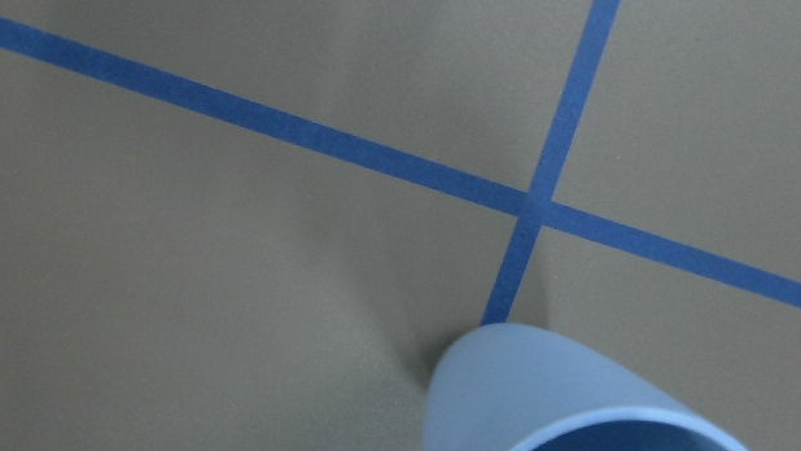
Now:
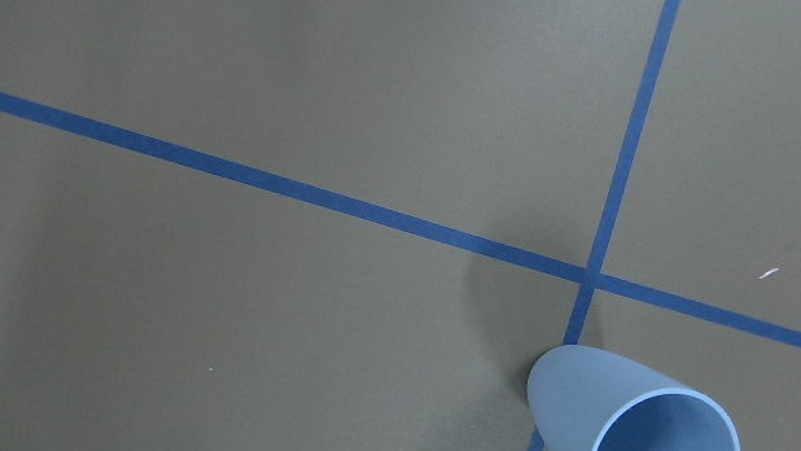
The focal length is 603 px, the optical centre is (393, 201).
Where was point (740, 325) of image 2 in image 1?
[775, 292]
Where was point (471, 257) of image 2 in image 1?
[338, 169]
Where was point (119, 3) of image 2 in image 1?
out of view
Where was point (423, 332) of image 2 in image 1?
[260, 286]
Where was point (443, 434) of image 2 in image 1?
[296, 442]
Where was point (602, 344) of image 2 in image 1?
[548, 317]
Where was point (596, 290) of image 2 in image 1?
[544, 229]
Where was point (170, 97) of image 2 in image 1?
out of view
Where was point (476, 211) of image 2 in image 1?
[347, 95]
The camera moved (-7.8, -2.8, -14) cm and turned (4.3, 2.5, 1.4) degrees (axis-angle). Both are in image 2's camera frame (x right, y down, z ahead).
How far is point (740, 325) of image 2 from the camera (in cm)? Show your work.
In image 1: (775, 292)
Lens distortion: small
With the camera's turn undone = (775, 292) rotated by (-4.3, -2.5, -1.4) degrees = (747, 327)
Shift in x = 747 - 740 = 7 px, too small to triangulate
Estimated depth ≈ 39.9 cm
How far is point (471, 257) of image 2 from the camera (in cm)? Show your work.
In image 1: (338, 169)
Lens distortion: small
With the camera's turn undone = (338, 169) rotated by (-4.3, -2.5, -1.4) degrees = (311, 216)
Shift in x = 311 - 471 = -160 px
Pixels from centre = 311 - 393 = -82 px
Depth = (focal length * move right - pixels from centre * move ahead) / shift = (603 * (-7.8) - (-82) * (-14)) / (-160) = (-4703.4 - 1148) / (-160) = -5851.4 / (-160) = 36.6 cm
